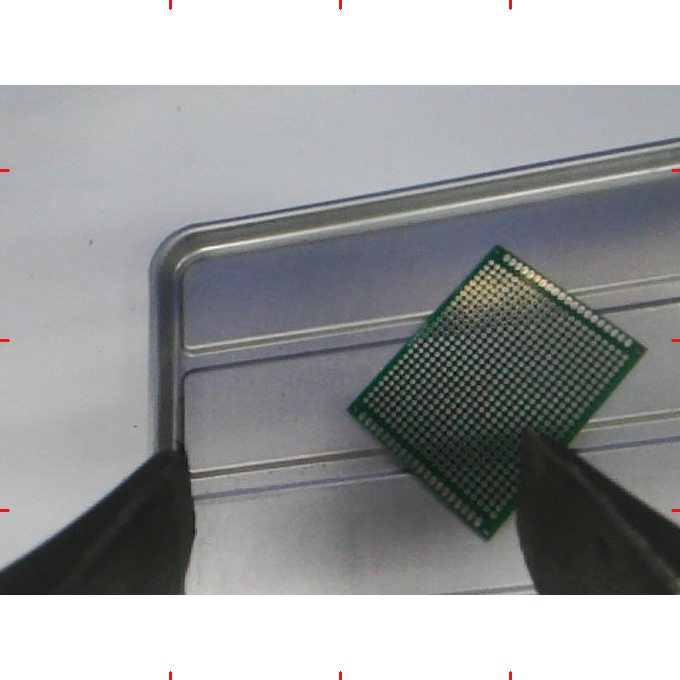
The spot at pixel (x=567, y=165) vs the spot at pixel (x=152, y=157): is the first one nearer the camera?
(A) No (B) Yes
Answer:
B
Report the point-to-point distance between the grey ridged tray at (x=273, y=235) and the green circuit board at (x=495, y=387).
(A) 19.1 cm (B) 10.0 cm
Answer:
B
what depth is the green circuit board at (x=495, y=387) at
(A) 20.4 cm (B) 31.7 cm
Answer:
A
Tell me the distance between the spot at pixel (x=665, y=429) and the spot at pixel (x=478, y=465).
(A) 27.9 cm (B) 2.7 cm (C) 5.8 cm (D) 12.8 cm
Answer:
C
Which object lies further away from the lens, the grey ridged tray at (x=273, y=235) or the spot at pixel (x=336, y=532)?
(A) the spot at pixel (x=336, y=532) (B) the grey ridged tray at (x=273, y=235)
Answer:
B
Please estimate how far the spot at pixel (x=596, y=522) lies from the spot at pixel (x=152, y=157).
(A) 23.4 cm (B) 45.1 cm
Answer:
A
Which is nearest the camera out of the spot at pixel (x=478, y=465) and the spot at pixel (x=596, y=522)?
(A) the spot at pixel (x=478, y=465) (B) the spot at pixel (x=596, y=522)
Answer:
B
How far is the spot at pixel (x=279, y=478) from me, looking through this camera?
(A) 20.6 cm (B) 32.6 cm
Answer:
A
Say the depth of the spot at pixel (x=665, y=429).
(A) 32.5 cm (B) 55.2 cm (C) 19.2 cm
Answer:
C
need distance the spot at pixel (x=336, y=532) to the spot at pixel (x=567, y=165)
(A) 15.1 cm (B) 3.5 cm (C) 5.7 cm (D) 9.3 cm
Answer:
A
